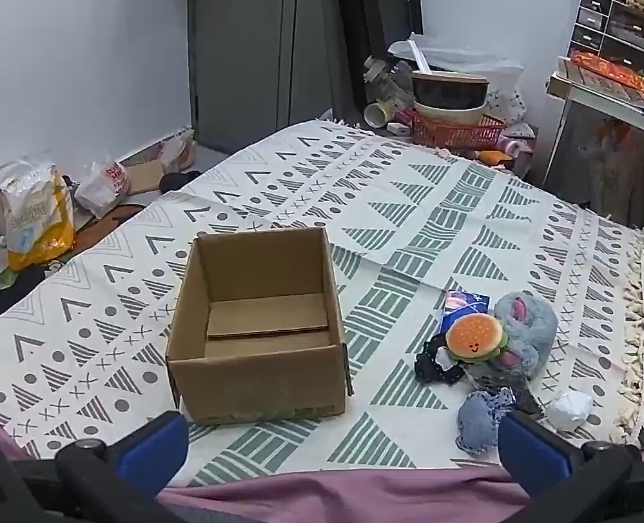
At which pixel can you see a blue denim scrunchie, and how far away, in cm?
(483, 420), 40.7 cm

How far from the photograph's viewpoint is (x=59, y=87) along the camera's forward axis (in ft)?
4.344

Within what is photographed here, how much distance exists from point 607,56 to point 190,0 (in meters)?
1.482

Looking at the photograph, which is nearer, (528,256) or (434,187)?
(528,256)

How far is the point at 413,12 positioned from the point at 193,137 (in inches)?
41.43

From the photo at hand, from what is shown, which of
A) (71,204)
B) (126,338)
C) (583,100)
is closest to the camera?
(126,338)

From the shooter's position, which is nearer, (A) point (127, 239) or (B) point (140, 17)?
(A) point (127, 239)

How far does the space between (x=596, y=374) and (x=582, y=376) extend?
21 millimetres

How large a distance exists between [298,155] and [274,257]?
383mm

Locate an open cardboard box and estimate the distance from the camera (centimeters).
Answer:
(257, 326), 54.7 centimeters

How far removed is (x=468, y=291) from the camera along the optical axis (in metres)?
0.595

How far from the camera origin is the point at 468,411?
42.5cm

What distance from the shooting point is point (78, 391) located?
0.473 metres

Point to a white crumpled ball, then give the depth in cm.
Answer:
[570,410], 42.2 cm

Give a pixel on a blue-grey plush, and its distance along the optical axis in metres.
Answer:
(528, 326), 0.484 metres

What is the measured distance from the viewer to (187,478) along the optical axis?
0.381 meters

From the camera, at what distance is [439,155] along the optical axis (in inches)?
36.48

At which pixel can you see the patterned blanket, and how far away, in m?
[415, 194], 0.799 m

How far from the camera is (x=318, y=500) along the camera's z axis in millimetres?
363

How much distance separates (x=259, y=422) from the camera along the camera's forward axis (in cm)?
43.8

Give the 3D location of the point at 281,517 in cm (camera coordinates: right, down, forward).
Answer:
(-3.6, 20.9, 35.4)

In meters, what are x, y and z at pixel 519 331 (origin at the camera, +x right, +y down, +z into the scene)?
(0.207, 0.072, 0.470)

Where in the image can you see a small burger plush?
[476, 339]
